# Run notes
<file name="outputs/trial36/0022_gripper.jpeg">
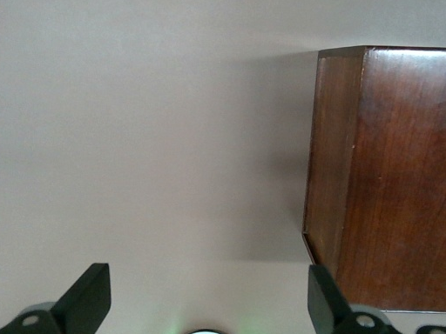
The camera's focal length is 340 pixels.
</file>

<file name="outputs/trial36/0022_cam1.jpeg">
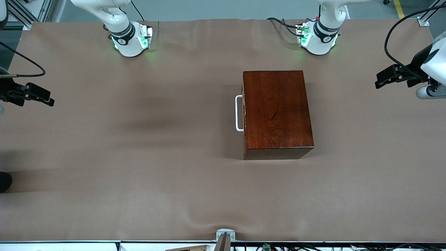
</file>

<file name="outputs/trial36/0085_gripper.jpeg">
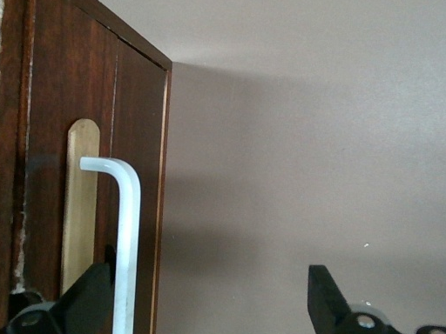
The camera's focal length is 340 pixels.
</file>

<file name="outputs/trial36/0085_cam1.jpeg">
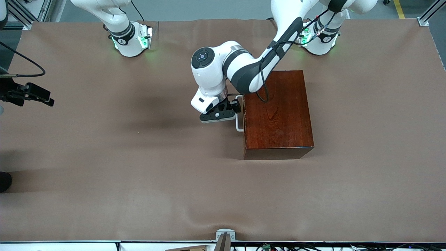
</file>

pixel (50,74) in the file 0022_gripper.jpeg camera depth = 58.8 cm
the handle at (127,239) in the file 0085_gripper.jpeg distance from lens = 18.4 cm
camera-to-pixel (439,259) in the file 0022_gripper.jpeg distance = 43.2 cm
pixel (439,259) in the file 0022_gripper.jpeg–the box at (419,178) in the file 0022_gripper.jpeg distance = 12.0 cm
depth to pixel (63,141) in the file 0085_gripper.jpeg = 17.4 cm
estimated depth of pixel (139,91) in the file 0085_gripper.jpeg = 26.8 cm
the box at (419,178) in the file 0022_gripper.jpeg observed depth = 39.9 cm
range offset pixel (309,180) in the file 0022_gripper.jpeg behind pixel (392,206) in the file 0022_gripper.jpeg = 20.5 cm
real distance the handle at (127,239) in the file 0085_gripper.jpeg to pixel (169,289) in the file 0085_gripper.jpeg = 18.5 cm
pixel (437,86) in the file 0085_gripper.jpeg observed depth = 29.4 cm
